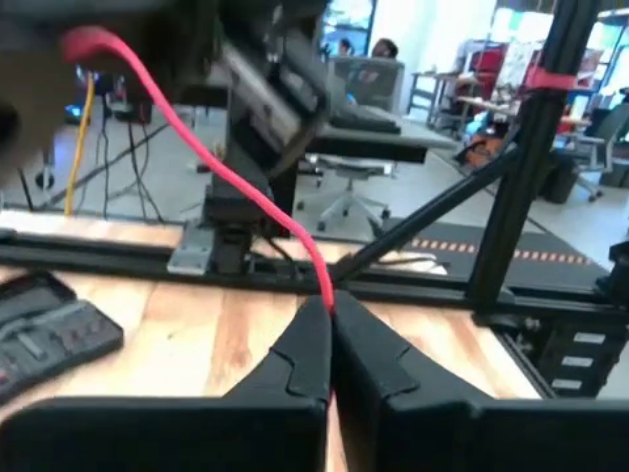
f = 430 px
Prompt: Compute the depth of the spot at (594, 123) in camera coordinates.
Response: Roughly 451.5 centimetres.

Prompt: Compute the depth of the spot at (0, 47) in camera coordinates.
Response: Roughly 11.3 centimetres.

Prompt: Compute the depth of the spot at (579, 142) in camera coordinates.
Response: Roughly 430.0 centimetres.

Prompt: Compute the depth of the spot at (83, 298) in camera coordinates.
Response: Roughly 50.3 centimetres.

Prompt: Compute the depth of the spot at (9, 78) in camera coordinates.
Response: Roughly 11.4 centimetres.

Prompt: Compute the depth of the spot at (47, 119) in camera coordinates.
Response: Roughly 12.8 centimetres.

